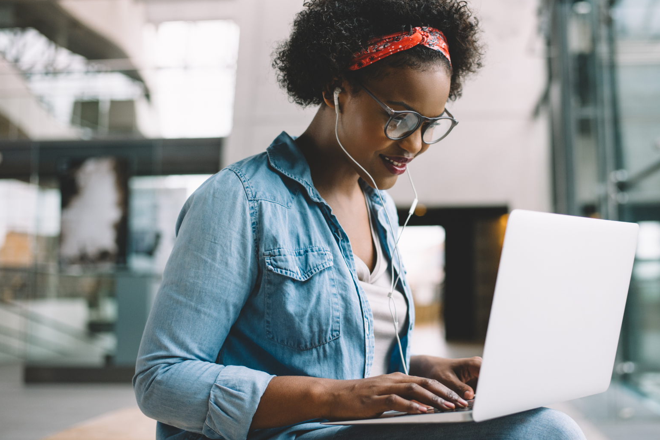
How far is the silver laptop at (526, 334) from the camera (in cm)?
70.0
